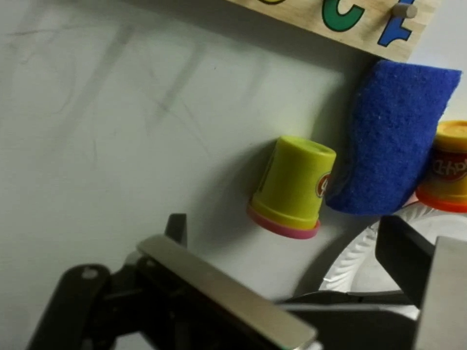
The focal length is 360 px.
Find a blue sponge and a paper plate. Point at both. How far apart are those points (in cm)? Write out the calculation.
Blue sponge: at (390, 141), depth ~ 23.5 cm
Paper plate: at (350, 257), depth ~ 31.5 cm
Difference across the image ~ 9.5 cm
Depth difference = 31.5 - 23.5 = 8.0 cm
Distance = sqrt(difference across the image**2 + depth difference**2) = sqrt(9.5**2 + 8.0**2) = 12.4 cm
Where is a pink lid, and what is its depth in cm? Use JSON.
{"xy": [282, 229], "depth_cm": 21.9}
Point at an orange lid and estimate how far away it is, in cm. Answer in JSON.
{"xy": [461, 202], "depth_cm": 24.9}
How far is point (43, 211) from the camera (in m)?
0.231
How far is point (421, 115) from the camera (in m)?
0.230
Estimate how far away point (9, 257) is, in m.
0.243
